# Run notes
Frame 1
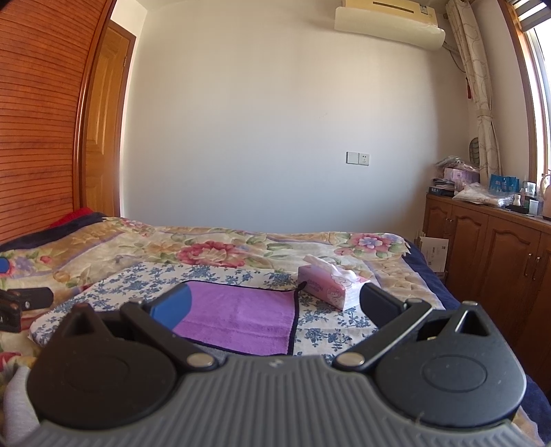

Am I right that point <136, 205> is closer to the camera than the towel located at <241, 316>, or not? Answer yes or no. no
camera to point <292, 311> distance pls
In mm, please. Approximately 499mm.
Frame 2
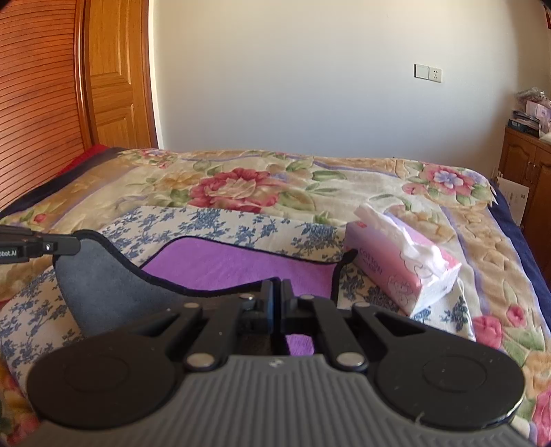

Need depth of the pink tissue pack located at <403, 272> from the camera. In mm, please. 264mm.
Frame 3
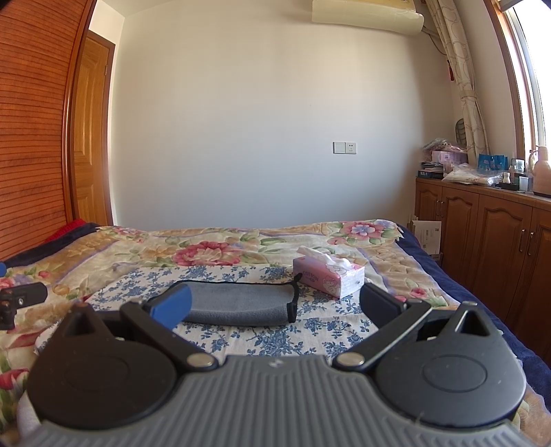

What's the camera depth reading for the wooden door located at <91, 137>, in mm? Roughly 1559mm from the viewpoint.
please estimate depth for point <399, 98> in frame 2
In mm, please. Its depth is about 1230mm.
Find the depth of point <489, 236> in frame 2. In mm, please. The depth is 424mm.
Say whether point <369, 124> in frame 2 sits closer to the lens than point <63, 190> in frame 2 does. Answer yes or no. no
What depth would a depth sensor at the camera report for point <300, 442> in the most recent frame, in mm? Close to 33mm.
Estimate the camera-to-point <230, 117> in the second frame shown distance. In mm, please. I'd estimate 1627mm.
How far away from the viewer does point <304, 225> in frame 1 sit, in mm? 1869mm, roughly.
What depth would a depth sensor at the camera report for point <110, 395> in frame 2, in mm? I'd estimate 37mm.
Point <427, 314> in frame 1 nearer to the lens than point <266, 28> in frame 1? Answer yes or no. yes
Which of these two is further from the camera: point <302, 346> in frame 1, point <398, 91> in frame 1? I think point <398, 91> in frame 1.
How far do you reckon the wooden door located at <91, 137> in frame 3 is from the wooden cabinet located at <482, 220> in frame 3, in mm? ~2677mm
